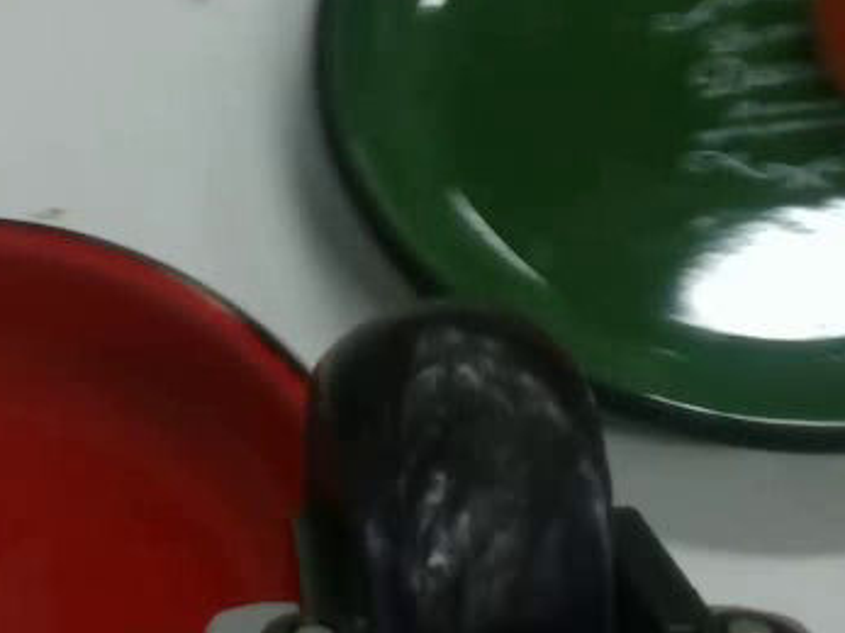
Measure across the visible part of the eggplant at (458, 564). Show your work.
Real size ≈ 3.3 cm
Endpoints: (303, 574), (614, 555)
Size in the image = sqrt((614 - 303)^2 + (574 - 555)^2) = 312 px
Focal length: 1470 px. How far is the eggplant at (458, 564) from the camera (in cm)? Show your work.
Distance = focal length * real size / size in the image = 1470 * 3.3 / 312 = 15.5 cm
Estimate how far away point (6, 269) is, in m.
0.35
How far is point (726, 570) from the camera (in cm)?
32.8
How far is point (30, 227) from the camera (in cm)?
35.3
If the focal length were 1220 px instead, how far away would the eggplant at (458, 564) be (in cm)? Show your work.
Distance = focal length * real size / size in the image = 1220 * 3.3 / 312 = 12.9 cm
